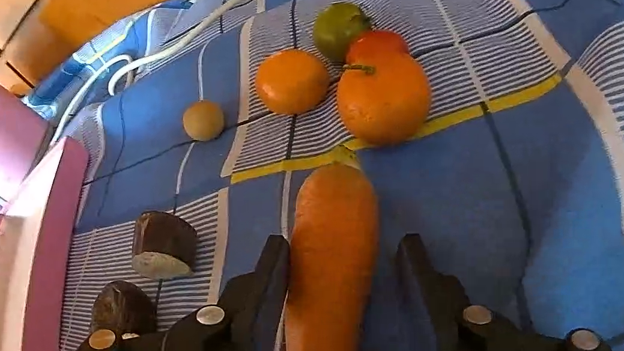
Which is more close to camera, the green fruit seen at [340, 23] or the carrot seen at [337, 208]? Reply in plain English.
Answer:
Depth-wise, of the green fruit seen at [340, 23] and the carrot seen at [337, 208], the nearer is the carrot.
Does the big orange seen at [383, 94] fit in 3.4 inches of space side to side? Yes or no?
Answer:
yes
